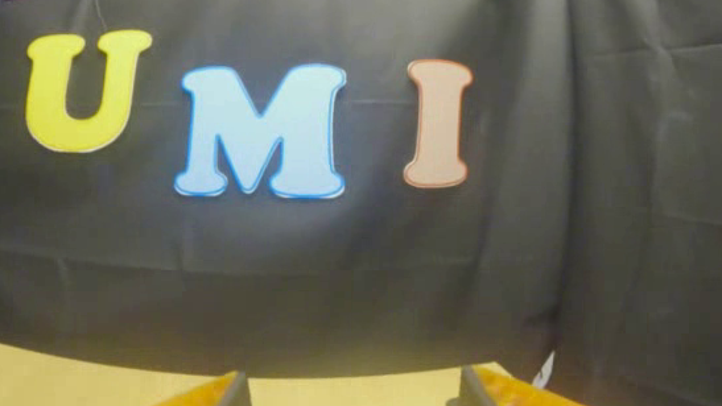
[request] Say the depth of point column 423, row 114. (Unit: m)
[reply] 0.853 m
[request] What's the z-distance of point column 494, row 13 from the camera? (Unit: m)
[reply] 0.874 m
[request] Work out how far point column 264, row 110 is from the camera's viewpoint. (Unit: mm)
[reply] 804 mm
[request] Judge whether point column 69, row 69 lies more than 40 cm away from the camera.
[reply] Yes
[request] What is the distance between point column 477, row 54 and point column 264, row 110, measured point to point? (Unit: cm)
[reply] 49.1 cm
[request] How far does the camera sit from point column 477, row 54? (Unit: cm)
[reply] 87.0 cm
